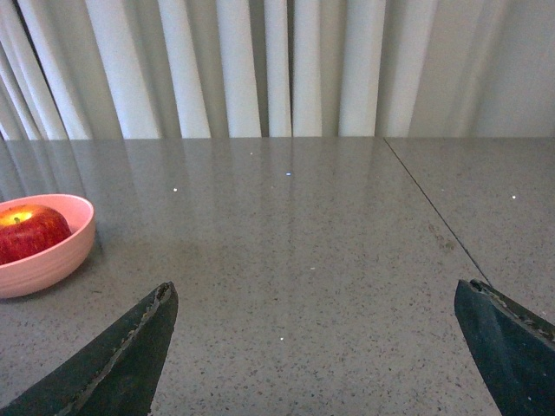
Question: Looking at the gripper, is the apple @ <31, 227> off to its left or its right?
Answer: Looks like left.

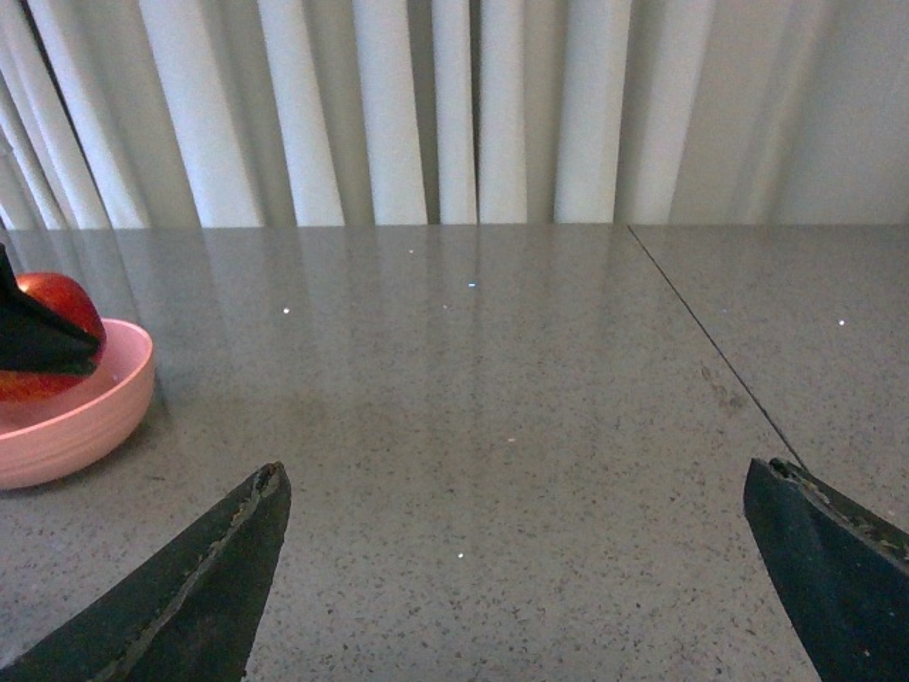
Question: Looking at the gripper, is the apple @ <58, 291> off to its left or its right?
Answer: Looks like left.

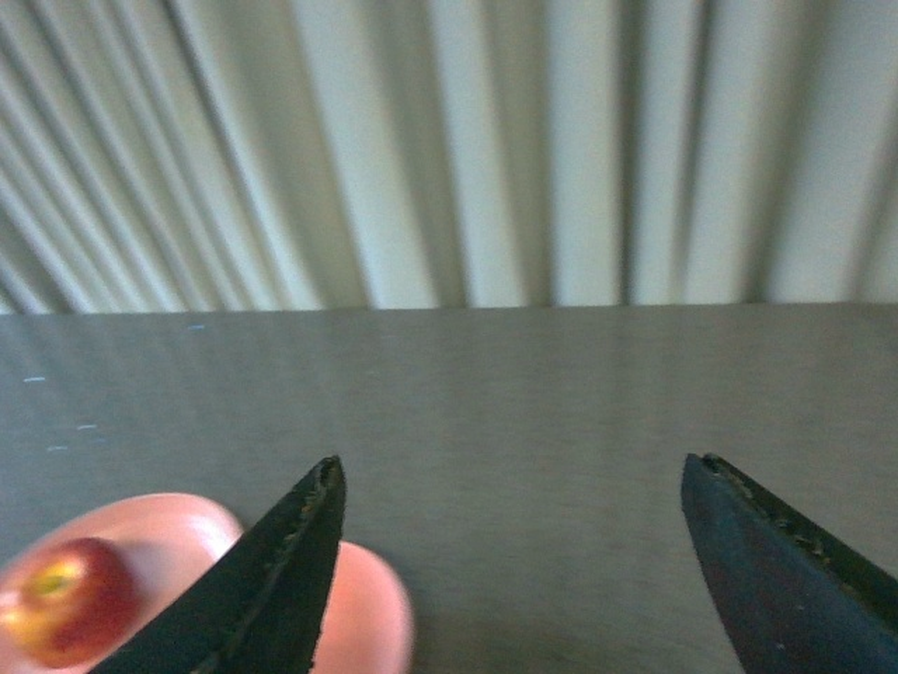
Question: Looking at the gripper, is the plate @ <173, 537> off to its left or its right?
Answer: Looks like left.

